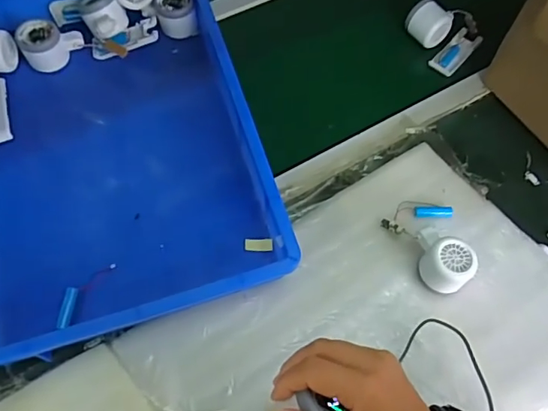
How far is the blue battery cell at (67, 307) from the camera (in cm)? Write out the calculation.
Opposite edges: (74, 287), (61, 329)
Real size ≈ 5.1 cm
Apparent size = √((74 − 61)² + (329 − 287)²) = 44 px
Focal length ≈ 490 px
Distance from the camera = focal length × real size ÷ apparent size = 490 × 5.1 ÷ 44 = 56.8 cm
